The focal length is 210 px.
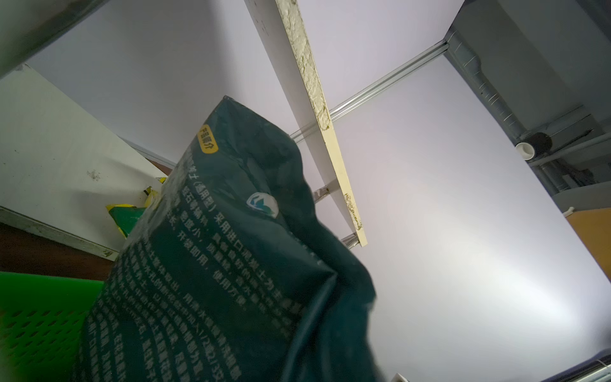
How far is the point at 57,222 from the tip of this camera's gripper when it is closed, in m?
0.27

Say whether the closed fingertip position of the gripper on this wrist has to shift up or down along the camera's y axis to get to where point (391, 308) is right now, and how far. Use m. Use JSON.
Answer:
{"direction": "down", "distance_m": 0.272}

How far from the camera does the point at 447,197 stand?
0.71 metres

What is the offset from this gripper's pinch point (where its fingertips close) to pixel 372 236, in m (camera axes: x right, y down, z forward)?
(0.227, 0.057, 0.635)

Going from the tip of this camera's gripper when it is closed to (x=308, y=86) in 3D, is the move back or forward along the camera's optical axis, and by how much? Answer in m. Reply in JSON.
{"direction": "forward", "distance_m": 0.096}

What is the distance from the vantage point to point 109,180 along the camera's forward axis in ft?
0.92

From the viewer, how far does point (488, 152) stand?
0.71 meters

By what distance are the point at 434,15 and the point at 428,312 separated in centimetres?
84.5

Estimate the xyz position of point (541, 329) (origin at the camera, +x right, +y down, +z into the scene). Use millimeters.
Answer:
(711, 355, 641)

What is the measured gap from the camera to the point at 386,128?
0.77 m

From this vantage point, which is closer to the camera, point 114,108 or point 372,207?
point 114,108

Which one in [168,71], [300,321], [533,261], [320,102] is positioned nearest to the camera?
[300,321]

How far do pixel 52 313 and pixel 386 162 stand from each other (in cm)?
78.9

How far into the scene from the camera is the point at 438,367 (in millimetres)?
663

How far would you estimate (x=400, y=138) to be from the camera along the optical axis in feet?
2.48

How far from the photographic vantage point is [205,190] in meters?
0.10

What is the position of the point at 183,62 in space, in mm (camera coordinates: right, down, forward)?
(-219, -236, 384)

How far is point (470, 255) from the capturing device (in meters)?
0.69

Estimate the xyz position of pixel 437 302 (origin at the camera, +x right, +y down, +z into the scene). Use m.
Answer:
(0.420, 0.297, 0.684)

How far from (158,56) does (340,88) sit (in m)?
0.49

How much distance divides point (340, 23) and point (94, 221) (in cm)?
55.6

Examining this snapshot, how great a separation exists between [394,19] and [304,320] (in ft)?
2.38

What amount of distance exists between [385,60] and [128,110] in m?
0.71

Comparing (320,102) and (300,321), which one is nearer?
(300,321)

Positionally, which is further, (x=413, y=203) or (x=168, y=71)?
(x=413, y=203)

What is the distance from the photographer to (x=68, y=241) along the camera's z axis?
222mm

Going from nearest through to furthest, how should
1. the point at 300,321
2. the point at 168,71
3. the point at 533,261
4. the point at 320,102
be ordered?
1. the point at 300,321
2. the point at 320,102
3. the point at 168,71
4. the point at 533,261
